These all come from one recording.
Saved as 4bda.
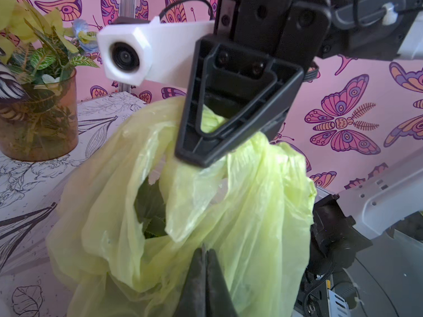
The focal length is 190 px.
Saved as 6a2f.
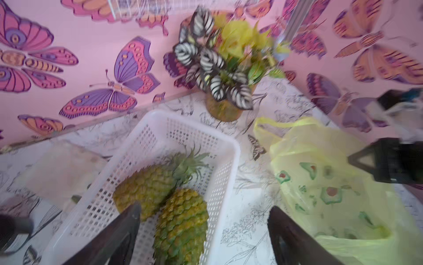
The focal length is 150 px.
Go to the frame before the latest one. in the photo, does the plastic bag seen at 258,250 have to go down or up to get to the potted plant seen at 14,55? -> up
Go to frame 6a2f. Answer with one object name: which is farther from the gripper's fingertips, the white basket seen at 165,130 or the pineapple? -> the white basket
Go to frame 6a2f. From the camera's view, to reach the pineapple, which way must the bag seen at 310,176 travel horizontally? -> left
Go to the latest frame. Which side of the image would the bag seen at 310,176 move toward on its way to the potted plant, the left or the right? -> left
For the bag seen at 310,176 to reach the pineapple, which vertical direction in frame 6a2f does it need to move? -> down
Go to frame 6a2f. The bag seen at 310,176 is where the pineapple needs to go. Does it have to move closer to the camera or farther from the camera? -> farther
